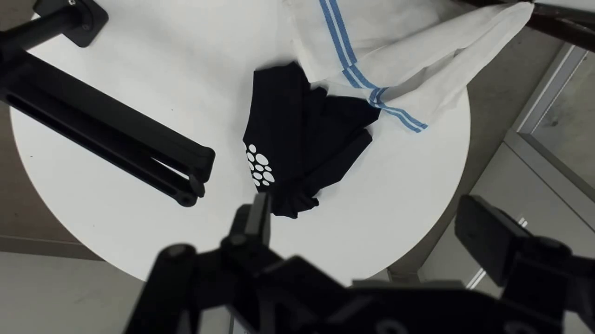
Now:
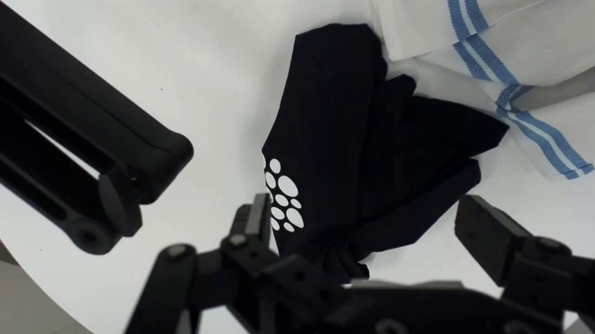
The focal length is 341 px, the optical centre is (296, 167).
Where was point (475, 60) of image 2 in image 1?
[353, 79]
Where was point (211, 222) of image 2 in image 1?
[214, 188]
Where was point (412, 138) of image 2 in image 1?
[329, 122]
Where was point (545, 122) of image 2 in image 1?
[394, 107]
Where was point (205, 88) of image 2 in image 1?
[200, 106]
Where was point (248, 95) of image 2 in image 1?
[229, 107]
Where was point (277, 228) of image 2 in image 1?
[258, 184]
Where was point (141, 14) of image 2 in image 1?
[153, 66]
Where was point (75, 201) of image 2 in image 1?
[180, 186]
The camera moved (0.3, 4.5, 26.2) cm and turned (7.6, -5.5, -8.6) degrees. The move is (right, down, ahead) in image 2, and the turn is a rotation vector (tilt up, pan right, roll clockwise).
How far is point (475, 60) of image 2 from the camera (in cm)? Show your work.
Match in image 1: (353, 79)
Lens distortion: small
With the camera's turn undone = (353, 79) rotated by (-7.6, 5.5, 8.6) degrees = (395, 136)
Parallax in x = 395 − 475 = -80 px
Pixels from centre = 395 − 296 = 99 px
Depth = (focal length × move right − pixels from centre × move ahead) ÷ parallax = (341 × 0.3 − 99 × 26.2) ÷ (-80) = (102.3 − 2593.8) ÷ (-80) = -2491.5 ÷ (-80) = 31.1 cm
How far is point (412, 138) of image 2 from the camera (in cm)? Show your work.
Match in image 1: (329, 122)
Lens distortion: small
With the camera's turn undone = (329, 122) rotated by (-7.6, 5.5, 8.6) degrees = (365, 175)
Parallax in x = 365 − 412 = -47 px
Pixels from centre = 365 − 296 = 69 px
Depth = (focal length × move right − pixels from centre × move ahead) ÷ parallax = (341 × 0.3 − 69 × 26.2) ÷ (-47) = (102.3 − 1807.8) ÷ (-47) = -1705.5 ÷ (-47) = 36.3 cm
